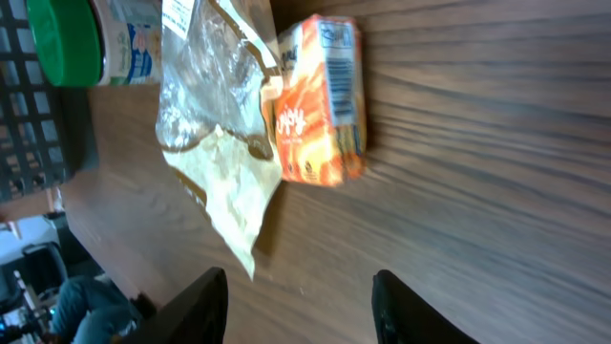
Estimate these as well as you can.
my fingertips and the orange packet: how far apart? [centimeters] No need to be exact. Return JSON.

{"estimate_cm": 8}

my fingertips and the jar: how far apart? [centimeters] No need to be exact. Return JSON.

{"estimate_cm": 22}

